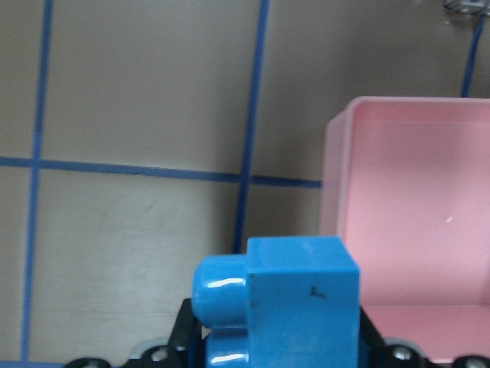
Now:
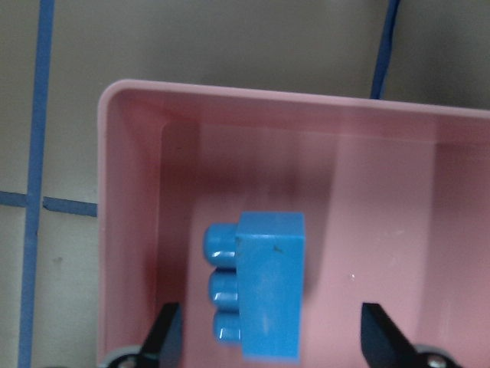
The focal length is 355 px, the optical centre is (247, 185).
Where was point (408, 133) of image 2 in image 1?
out of view
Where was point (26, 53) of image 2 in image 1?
[238, 83]
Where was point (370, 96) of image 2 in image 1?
[459, 96]
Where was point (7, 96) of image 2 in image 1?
[226, 112]
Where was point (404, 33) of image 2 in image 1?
[479, 53]
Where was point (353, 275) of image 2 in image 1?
[451, 218]
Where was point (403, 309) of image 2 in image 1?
[488, 238]
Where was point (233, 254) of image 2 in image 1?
moved
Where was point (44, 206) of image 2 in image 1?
[250, 181]
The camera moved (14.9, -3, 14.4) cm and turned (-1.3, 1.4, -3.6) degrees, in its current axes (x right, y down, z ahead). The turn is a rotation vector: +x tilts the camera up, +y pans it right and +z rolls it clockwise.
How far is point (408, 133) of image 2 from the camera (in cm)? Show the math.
Same point in image 1: out of view, so can't triangulate
Estimated depth: about 24.6 cm
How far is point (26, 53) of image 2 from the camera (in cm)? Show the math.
Same point in image 1: (238, 83)
Lens distortion: small
Corrected for the turn = (238, 83) rotated by (1.3, -1.4, 3.6) degrees = (236, 74)
Shift in x = 236 - 26 = 210 px
Pixels from centre = 236 - 247 = -11 px
Depth = (focal length * move right - pixels from centre * move ahead) / shift = (355 * 14.9 - (-11) * 14.4) / 210 = (5289.5 - (-158.4)) / 210 = 5447.9 / 210 = 25.9 cm
